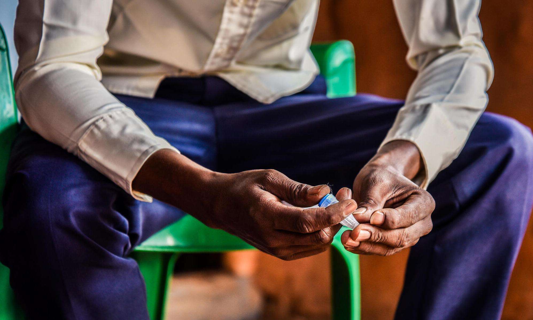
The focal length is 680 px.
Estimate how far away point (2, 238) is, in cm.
72.4
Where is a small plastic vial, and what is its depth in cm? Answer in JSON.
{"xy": [334, 200], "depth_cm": 65.4}
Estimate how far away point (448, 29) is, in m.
0.972
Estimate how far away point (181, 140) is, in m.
0.907
